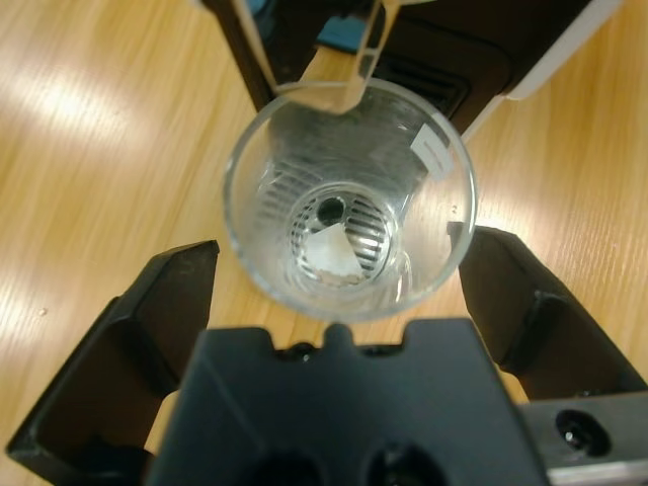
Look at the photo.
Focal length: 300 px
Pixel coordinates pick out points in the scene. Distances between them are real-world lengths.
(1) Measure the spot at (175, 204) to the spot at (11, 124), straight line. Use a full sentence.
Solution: The distance from the spot at (175, 204) to the spot at (11, 124) is 133 mm.
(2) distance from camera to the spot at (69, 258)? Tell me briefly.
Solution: The depth of the spot at (69, 258) is 188 mm.
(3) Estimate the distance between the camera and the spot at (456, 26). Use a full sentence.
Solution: In this image, the depth of the spot at (456, 26) is roughly 68 mm.
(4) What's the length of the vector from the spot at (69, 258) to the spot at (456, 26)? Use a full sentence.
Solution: The actual distance between the spot at (69, 258) and the spot at (456, 26) is close to 234 mm.
